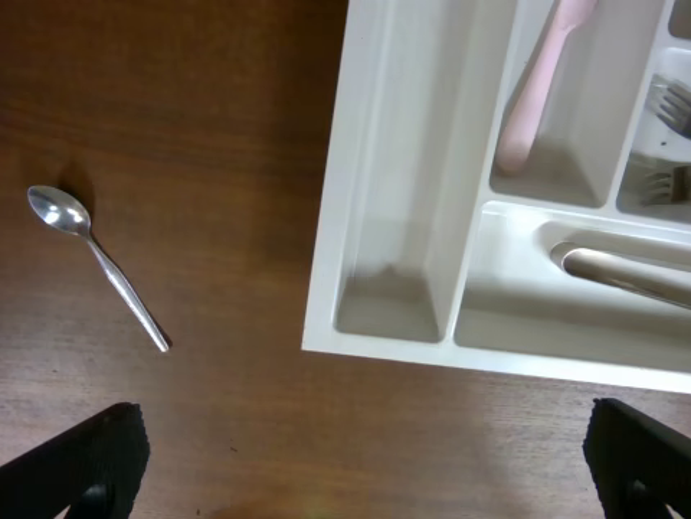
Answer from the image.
What's the range from the camera to the spot at pixel (87, 400)? Round it.

36 cm.

How far away from the viewer does the spot at pixel (19, 222) sit? Round it.

33 cm.

Estimate the camera's range to the spot at pixel (649, 205). Round it.

31 cm.

Give the depth of the spot at pixel (157, 244) relative to the camera. Round it.

33 cm.

If you measured from the camera, would the spot at pixel (281, 415) or the spot at pixel (55, 473) be closer?

The spot at pixel (55, 473).

